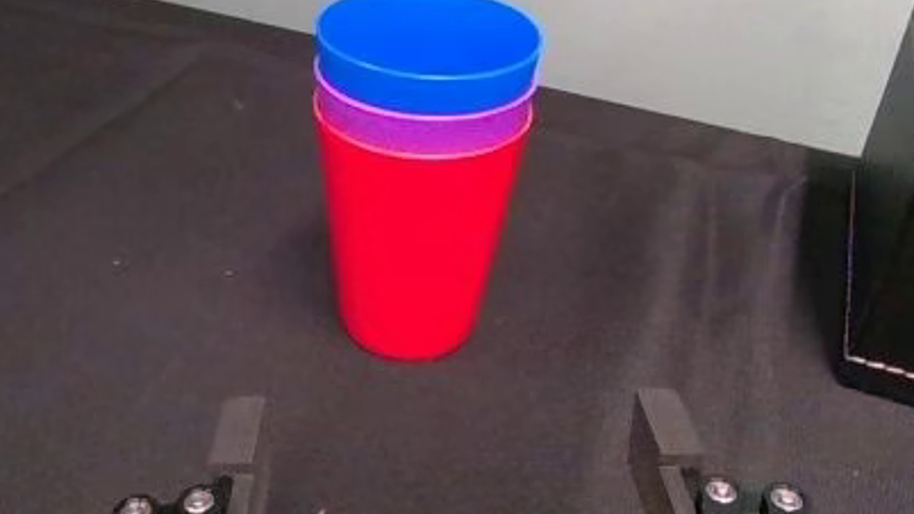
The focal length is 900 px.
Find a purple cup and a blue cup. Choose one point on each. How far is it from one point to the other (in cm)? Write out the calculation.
Purple cup: pixel (421, 135), depth: about 23.3 cm
Blue cup: pixel (401, 48), depth: about 28.2 cm
Difference across the image: about 2.8 cm
Depth difference = 28.2 - 23.3 = 4.9 cm
Straight-line distance = sqrt(difference across the image^2 + depth difference^2) = sqrt(2.8^2 + 4.9^2) = 5.6 cm
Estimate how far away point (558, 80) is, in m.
0.768
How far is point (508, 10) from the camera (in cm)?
26.4
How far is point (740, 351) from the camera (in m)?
0.296
